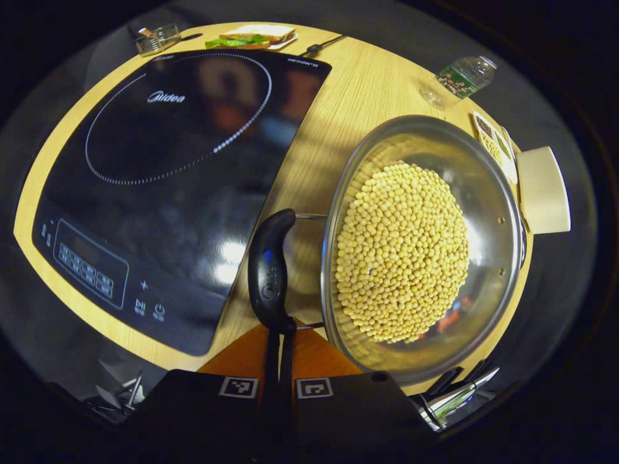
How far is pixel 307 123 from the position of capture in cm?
17.7

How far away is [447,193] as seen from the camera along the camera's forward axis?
198 millimetres

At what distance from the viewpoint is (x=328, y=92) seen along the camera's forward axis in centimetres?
18.7

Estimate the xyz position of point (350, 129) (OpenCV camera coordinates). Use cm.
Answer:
(4.5, -11.8, 18.6)

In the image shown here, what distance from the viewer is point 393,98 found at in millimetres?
205

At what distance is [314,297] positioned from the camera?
6.56 inches

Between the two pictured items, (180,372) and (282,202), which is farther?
(282,202)

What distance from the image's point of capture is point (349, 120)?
0.187 meters

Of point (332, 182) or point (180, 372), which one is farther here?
point (332, 182)

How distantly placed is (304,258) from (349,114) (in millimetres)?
177

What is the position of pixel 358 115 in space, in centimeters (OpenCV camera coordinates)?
(5.9, -14.5, 19.0)

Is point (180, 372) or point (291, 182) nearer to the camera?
point (180, 372)

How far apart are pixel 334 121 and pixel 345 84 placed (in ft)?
0.287

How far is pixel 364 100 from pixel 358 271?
0.221m

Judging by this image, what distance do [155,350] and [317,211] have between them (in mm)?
227

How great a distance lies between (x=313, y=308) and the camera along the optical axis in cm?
16.6

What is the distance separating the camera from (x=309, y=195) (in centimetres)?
17.1

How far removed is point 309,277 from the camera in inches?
6.52

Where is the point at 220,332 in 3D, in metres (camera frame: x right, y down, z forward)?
(-0.073, 0.099, 0.145)

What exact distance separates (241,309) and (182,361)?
10.2cm
